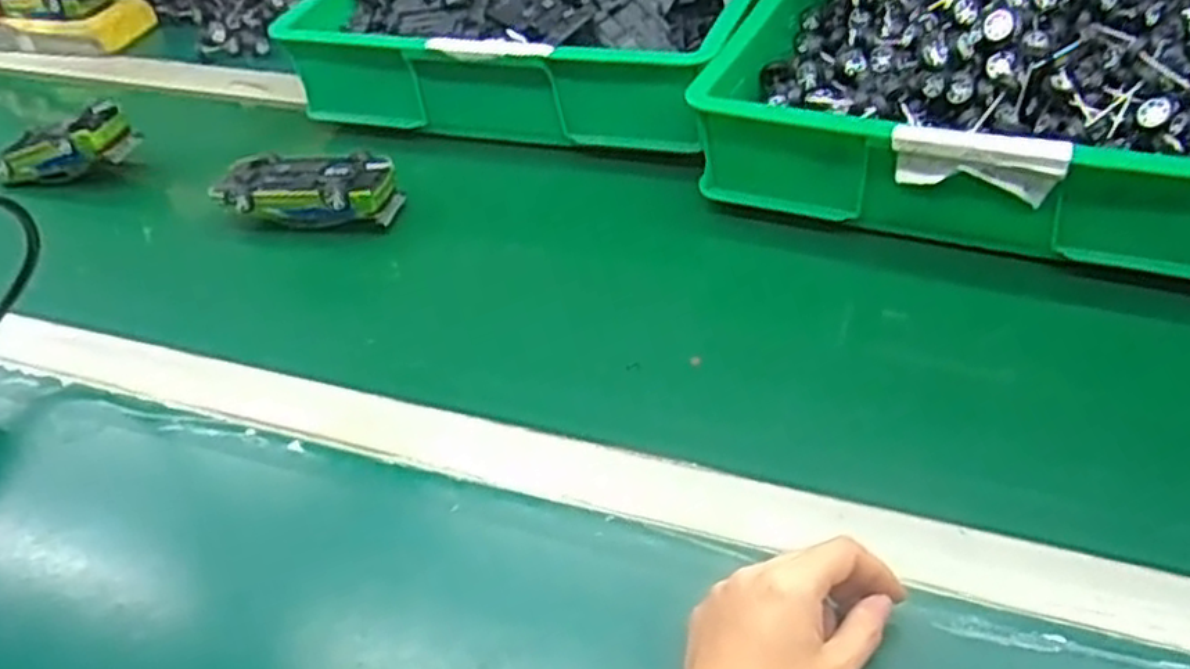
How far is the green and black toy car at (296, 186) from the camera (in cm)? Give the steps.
Edges: (210, 193), (404, 193)
Real size: about 14.2 cm
Size in pixels = 404 - 210 = 194 px
Focal length: about 940 px
Distance = focal length * real size / size in pixels = 940 * 14.2 / 194 = 68.8 cm
